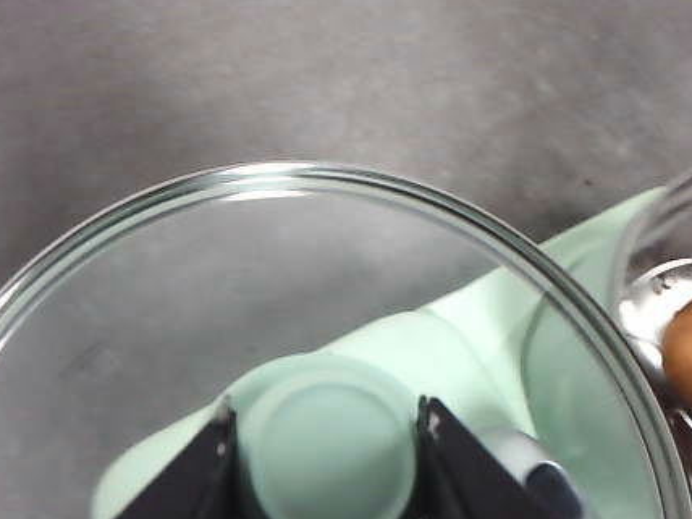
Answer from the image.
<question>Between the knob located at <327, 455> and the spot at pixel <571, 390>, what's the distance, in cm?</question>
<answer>roughly 21 cm</answer>
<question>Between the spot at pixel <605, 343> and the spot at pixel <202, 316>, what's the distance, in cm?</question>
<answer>roughly 25 cm</answer>
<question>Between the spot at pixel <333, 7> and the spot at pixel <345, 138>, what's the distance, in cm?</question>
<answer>roughly 10 cm</answer>
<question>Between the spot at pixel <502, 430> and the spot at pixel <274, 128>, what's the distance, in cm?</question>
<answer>roughly 23 cm</answer>
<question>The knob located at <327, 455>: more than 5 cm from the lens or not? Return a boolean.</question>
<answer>true</answer>
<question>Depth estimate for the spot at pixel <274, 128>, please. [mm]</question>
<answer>roughly 429 mm</answer>
